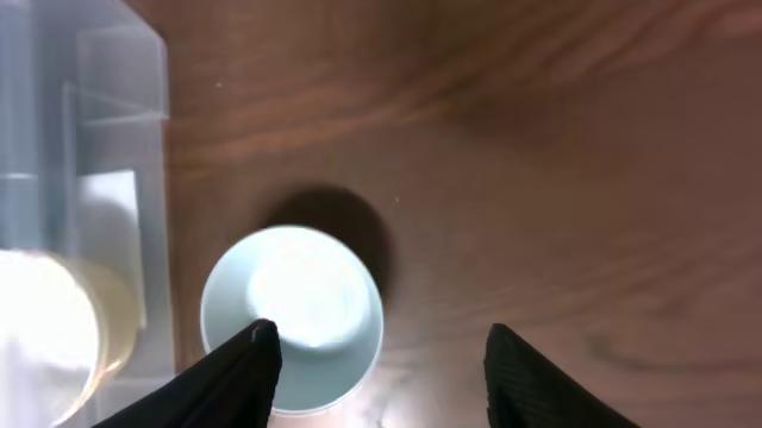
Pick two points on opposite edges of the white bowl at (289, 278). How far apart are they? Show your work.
Actual span: about 12.5 cm
Edge pixels: (225, 253), (364, 377)
Span in pixels = sqrt((364 - 225)^2 + (377 - 253)^2) = 186 px
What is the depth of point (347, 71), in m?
0.29
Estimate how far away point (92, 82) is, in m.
0.31
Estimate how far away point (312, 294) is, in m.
0.29
